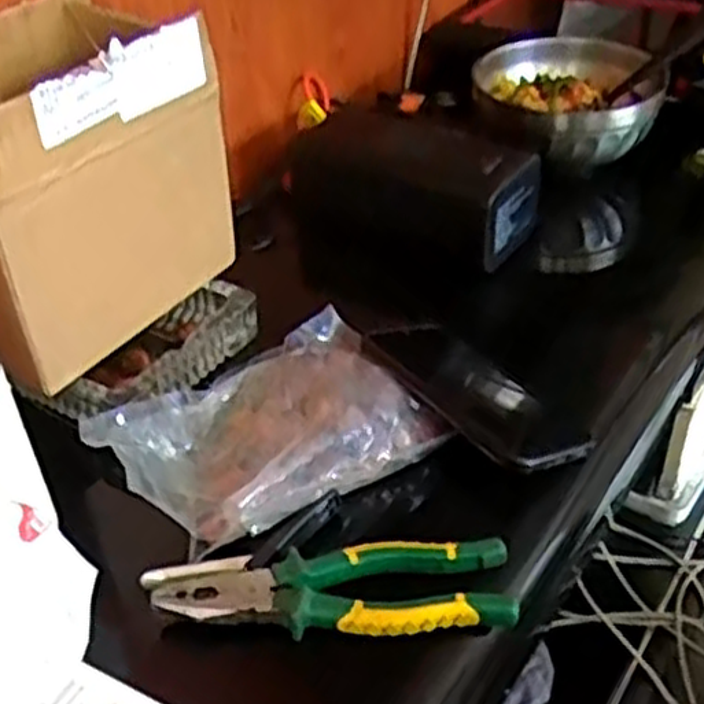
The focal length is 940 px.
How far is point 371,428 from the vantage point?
0.569m

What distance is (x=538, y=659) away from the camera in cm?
79.8

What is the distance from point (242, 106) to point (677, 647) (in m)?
0.633

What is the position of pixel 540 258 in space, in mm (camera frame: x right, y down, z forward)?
(177, -87, 898)

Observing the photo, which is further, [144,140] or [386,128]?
[386,128]

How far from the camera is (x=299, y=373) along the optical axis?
61.6 cm

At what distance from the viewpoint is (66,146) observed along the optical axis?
550mm

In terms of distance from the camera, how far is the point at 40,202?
0.550 m

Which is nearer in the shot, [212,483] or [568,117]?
[212,483]

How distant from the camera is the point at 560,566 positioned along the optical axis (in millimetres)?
905

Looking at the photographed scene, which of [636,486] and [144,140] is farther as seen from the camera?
[636,486]

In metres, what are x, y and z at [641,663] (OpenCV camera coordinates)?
(0.256, 0.276, 0.817)

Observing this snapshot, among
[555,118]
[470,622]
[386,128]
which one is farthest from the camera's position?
[555,118]

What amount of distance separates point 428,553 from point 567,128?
18.34 inches

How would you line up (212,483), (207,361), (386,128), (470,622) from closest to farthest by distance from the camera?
(470,622), (212,483), (207,361), (386,128)

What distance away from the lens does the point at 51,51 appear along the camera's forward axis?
0.648 m

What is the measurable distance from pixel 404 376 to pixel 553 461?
11.3 cm

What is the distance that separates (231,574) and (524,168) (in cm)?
40.9

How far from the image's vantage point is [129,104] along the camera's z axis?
1.893ft

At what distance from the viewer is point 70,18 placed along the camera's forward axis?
2.138ft

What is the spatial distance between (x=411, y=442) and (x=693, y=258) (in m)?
0.702

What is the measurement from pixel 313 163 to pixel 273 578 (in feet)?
1.372

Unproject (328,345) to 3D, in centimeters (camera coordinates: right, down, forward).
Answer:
(-1.7, -0.4, 67.3)
